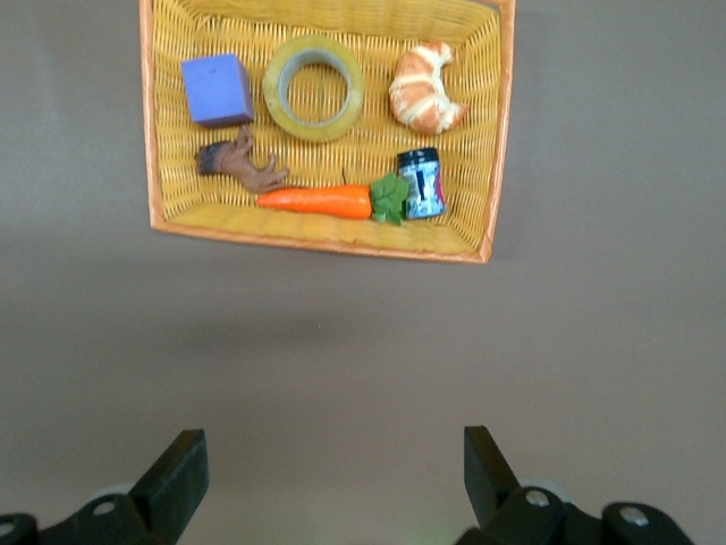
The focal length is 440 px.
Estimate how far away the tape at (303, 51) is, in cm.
48.3
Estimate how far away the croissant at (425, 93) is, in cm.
48.9
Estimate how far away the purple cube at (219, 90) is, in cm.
46.1
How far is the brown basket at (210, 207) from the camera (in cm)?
48.0
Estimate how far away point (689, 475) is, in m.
0.615
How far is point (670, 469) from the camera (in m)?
0.614
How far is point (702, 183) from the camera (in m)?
0.543
